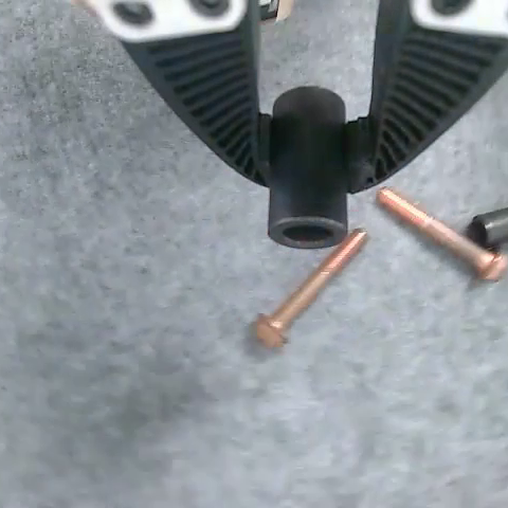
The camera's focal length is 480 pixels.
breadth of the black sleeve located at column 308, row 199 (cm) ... 1.9
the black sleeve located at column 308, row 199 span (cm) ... 4.0
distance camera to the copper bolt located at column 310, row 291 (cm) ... 23.8
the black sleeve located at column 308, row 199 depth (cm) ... 10.5
